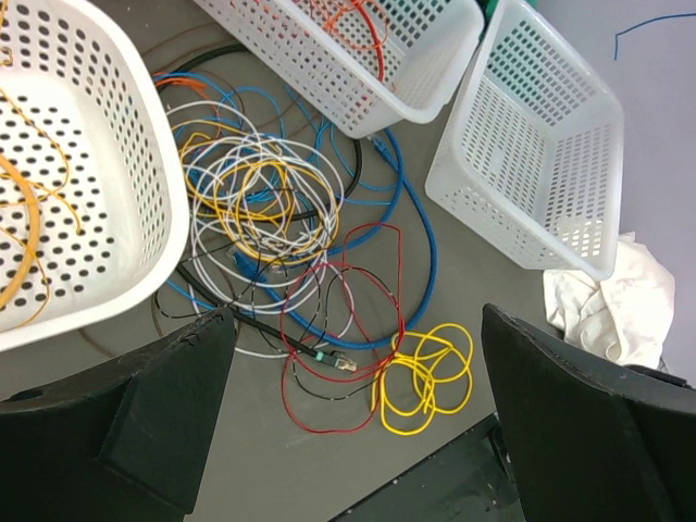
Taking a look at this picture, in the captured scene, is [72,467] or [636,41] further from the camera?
[636,41]

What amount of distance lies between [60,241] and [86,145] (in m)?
0.09

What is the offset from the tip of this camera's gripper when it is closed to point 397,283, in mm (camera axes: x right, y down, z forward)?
(48, 5, 322)

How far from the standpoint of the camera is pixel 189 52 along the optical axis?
0.42 m

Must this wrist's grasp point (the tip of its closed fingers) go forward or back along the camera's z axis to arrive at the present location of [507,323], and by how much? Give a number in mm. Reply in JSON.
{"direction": "back", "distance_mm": 25}

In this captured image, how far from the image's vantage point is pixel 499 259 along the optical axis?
0.56 meters

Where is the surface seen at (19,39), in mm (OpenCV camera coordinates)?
(-244, -162, 307)

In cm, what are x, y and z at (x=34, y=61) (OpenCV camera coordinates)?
(-24.7, -15.5, 32.5)

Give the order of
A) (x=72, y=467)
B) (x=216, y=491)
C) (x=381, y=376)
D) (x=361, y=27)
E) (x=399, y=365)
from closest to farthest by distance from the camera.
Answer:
1. (x=72, y=467)
2. (x=216, y=491)
3. (x=381, y=376)
4. (x=399, y=365)
5. (x=361, y=27)

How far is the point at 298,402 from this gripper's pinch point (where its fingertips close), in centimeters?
25.9

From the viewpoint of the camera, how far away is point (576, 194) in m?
0.60

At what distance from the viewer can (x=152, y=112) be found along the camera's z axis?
11.65 inches

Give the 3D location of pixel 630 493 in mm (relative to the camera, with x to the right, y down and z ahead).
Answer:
(45, 38, 68)

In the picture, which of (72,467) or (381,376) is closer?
(72,467)

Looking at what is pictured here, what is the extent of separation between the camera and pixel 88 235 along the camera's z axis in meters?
0.33

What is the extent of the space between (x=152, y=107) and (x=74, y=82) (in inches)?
3.93

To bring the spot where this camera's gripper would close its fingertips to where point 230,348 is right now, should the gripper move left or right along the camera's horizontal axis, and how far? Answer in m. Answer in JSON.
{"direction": "left", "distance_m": 0.043}

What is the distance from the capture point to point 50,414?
6.2cm

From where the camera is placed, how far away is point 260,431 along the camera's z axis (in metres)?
0.36

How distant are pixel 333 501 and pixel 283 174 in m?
0.31

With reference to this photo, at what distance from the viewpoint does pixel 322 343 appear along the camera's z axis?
1.330 feet

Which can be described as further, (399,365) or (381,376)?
(399,365)

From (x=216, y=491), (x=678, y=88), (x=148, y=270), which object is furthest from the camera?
(x=678, y=88)

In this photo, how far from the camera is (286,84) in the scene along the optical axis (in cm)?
46.9

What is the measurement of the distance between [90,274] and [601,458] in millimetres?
350

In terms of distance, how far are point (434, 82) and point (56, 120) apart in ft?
1.16
